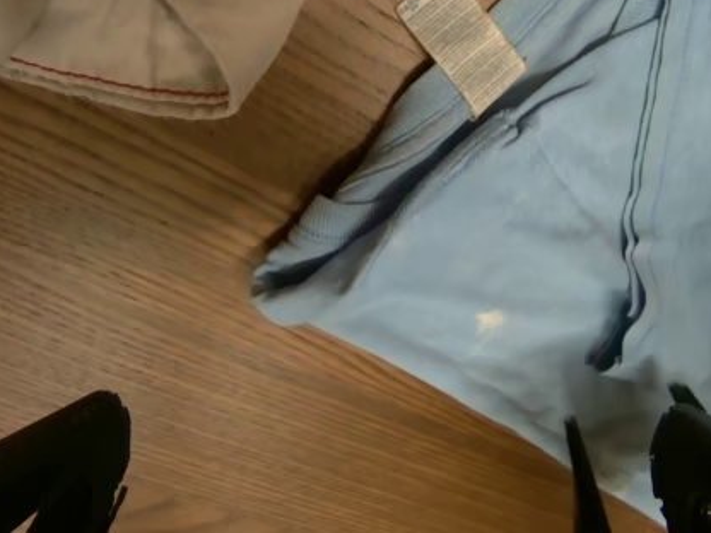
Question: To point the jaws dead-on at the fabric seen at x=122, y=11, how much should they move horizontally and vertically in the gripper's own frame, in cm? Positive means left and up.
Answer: [6.7, 6.0]

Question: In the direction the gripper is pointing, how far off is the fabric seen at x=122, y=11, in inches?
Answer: 2.9

